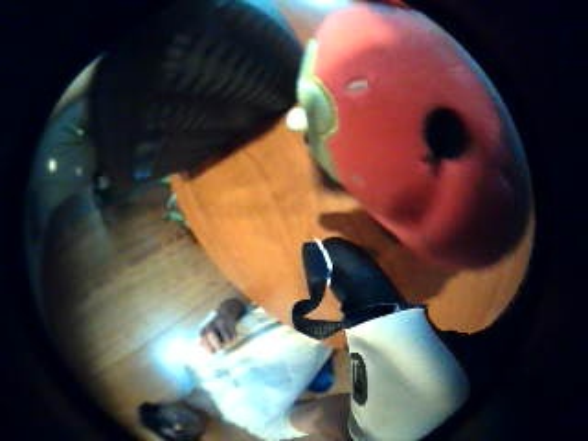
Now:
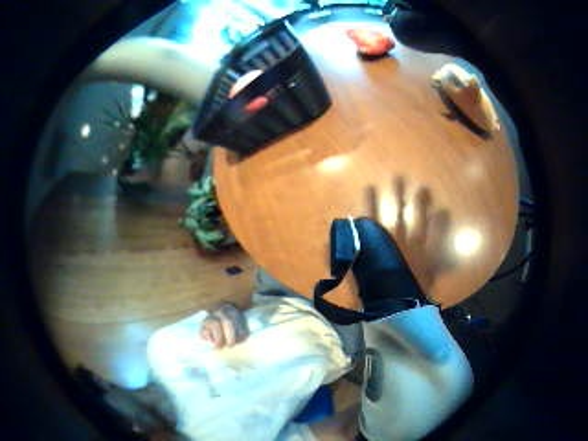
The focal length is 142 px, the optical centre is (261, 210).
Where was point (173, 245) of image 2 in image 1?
[167, 240]
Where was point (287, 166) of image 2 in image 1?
[253, 207]
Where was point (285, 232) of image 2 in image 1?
[267, 281]
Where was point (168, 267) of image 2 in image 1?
[169, 267]
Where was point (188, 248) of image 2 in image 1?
[181, 239]
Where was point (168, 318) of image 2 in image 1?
[187, 320]
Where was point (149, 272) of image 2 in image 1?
[155, 280]
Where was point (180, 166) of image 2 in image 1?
hidden
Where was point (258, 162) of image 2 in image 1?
[212, 188]
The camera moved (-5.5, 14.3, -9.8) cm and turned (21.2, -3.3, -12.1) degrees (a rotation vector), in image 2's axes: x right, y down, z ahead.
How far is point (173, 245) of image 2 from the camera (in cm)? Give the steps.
In image 1: (167, 240)
Lens distortion: too large to triangulate
Estimated depth ≈ 98.6 cm
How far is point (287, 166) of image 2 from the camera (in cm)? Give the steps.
In image 1: (253, 207)
Lens distortion: small
Corrected for the turn = (253, 207) rotated by (-21.2, 3.3, 12.1) degrees = (256, 260)
Disparity in y = 260 − 166 = 94 px
Pixels from centre = 260 − 210 = 50 px
Depth = (focal length × move down − pixels from centre × move ahead) / disparity = (142 × 14.3 − 50 × (-9.8)) / 94 = (2030.6 − (-490)) / 94 = 2520.6 / 94 = 26.8 cm
